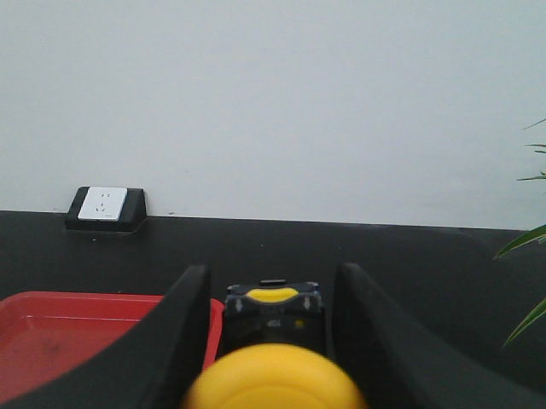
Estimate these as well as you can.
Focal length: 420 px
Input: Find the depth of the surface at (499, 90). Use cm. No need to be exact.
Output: 85 centimeters
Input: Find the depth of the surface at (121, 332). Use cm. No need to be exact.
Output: 60 centimeters
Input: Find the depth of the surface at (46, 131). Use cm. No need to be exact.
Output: 94 centimeters
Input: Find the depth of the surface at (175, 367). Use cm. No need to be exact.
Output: 8 centimeters
